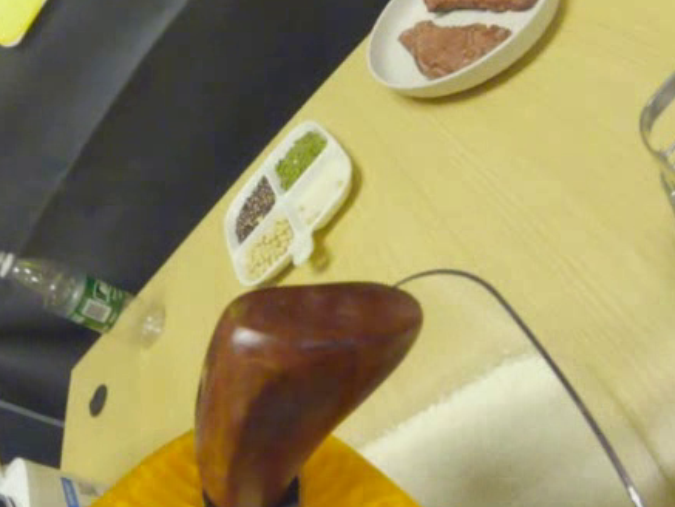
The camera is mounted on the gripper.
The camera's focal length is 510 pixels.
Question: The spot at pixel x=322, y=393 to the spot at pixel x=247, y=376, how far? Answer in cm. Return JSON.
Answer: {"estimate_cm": 1.2}

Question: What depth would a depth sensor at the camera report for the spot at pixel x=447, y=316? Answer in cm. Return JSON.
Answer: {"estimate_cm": 29.7}

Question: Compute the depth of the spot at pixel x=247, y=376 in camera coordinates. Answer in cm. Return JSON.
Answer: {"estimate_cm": 7.2}

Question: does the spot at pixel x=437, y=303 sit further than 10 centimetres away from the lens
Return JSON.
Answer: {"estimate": true}

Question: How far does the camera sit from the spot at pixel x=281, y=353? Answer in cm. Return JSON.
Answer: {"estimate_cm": 6.9}

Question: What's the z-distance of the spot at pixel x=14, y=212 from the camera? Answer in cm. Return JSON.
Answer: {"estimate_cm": 64.6}

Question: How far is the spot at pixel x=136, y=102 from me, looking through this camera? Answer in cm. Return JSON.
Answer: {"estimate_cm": 60.2}

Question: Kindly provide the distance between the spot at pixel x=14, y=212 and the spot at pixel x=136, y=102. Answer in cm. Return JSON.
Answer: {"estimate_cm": 28.5}

